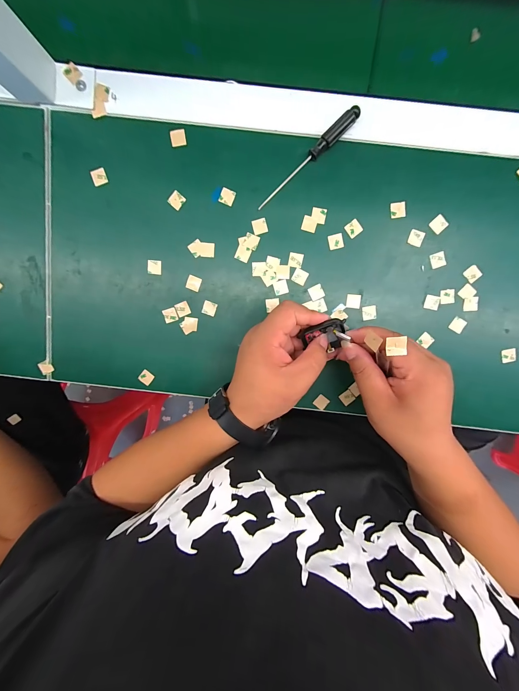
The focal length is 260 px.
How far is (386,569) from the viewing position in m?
0.20

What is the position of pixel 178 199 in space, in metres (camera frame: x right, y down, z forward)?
(-0.089, -0.161, 0.288)

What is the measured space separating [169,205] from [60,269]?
149mm

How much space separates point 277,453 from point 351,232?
25.6cm

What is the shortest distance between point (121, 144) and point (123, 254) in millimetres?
113

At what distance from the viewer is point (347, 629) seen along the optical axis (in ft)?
0.51

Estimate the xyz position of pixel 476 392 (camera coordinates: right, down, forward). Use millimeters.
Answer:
(259, 56, 313)

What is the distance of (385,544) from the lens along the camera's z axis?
0.22 meters

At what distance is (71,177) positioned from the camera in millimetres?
285

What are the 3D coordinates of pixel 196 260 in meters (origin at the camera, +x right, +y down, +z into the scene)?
(-0.071, -0.096, 0.296)

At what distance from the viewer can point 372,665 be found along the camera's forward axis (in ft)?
0.47

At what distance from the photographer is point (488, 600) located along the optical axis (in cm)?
18.9

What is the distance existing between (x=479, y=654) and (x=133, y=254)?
1.389ft

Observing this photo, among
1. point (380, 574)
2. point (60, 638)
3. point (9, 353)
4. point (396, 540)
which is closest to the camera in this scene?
point (60, 638)

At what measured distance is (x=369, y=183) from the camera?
27.9 cm

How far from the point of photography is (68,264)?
30.1 cm

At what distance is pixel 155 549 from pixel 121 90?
0.43 meters

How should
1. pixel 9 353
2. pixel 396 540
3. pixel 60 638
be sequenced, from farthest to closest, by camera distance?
pixel 9 353 > pixel 396 540 > pixel 60 638

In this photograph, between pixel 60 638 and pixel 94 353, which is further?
pixel 94 353

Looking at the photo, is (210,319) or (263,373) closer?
(263,373)

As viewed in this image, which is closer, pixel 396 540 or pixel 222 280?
pixel 396 540

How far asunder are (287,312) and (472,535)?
0.858 ft

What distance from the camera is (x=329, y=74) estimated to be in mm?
684
